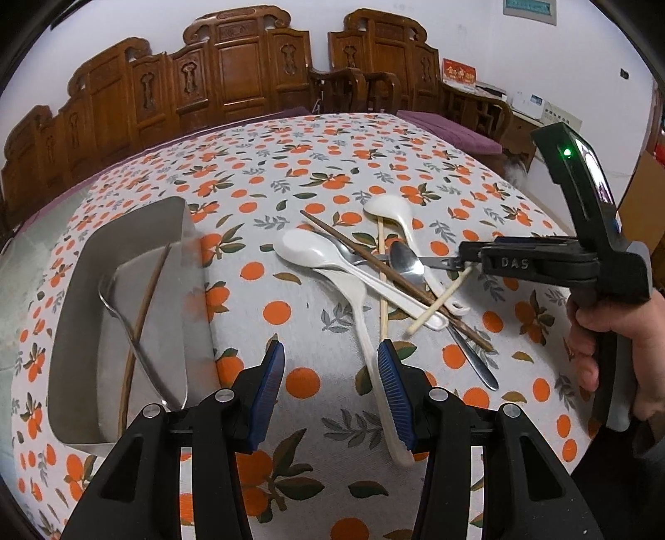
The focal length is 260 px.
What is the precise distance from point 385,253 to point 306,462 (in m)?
0.181

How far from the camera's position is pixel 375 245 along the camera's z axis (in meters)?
0.235

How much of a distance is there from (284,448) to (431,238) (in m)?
0.227

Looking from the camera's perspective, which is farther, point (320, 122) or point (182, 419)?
point (320, 122)

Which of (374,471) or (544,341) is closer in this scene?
(374,471)

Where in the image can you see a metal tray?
[79, 299]

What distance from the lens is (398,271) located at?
0.665ft

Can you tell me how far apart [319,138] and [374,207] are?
278 mm

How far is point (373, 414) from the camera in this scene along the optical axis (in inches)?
5.47

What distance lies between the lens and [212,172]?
345mm

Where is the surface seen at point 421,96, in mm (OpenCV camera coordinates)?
(526, -1095, 1146)

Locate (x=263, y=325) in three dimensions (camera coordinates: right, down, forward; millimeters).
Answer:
(-49, 31, 177)

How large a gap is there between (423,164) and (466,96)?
3.843 ft

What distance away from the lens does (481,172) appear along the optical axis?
384 millimetres

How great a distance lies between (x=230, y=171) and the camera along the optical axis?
34.2 cm

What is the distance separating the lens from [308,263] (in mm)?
198

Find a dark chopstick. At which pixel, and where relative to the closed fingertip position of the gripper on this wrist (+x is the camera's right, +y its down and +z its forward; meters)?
(145, 307), offset (-0.161, -0.013, 0.047)

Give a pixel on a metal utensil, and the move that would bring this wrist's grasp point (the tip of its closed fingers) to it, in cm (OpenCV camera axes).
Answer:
(133, 340), offset (-16.1, 1.2, 2.6)

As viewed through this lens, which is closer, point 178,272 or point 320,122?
point 178,272

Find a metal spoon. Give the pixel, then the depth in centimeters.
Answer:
(407, 261), 20.5 centimeters

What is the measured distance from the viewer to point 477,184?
1.129 ft
